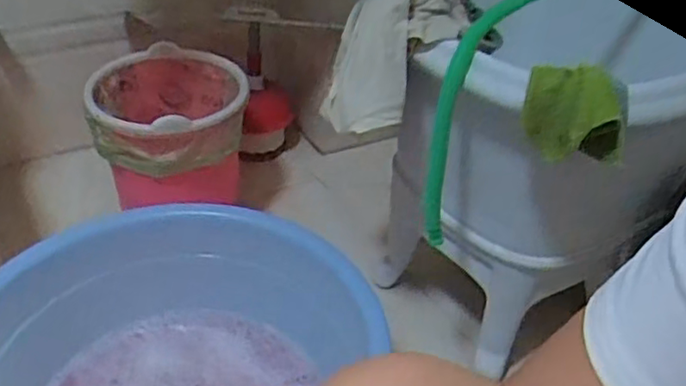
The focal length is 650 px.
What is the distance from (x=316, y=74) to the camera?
1327mm

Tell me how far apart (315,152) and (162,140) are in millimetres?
507

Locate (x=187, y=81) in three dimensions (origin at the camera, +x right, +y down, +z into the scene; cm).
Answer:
(-28.2, -20.2, 117.9)

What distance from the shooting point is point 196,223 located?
3.058 ft

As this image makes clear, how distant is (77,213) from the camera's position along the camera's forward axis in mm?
1445

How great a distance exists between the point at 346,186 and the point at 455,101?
1.844 ft

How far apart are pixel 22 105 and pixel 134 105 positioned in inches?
9.63

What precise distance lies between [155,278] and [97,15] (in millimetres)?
575

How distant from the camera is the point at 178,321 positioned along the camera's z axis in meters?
0.97

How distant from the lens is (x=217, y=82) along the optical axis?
1.21 m

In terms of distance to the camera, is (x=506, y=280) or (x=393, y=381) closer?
(x=393, y=381)

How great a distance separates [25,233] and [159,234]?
22.69 inches

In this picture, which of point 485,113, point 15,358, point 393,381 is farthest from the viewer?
point 15,358

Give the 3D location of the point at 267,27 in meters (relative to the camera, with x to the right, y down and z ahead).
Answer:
(-0.137, -0.300, 1.178)

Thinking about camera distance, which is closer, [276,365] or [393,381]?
[393,381]

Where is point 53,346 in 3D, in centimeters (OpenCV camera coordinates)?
(-39.1, 20.8, 87.9)

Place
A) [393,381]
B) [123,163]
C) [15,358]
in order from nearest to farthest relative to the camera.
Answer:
[393,381] → [15,358] → [123,163]

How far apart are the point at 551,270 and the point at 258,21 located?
0.66 metres

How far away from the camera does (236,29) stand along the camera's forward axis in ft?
4.26

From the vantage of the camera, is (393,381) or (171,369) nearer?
(393,381)

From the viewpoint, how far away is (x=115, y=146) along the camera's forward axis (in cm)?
101.1

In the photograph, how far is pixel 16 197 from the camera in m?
1.32

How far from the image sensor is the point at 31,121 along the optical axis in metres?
1.26
